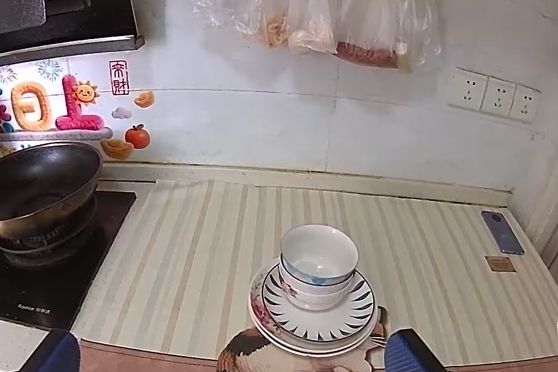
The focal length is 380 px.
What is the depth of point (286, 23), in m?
0.590
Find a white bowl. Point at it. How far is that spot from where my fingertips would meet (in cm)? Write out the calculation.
Where the fingertips would meet: pixel (229, 317), depth: about 13.1 cm
White bowl: pixel (317, 254), depth: about 56.5 cm
Ahead = object depth - fingertip depth = 56.5 - 13.1 = 43.4 cm
Right of the fingertips: about 13.5 cm
Down from the fingertips: about 1.9 cm
Total distance = sqrt(ahead^2 + right^2 + down^2) = sqrt(43.4^2 + 13.5^2 + 1.9^2) = 45.5 cm
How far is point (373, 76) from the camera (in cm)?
69.9
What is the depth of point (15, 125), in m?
0.845
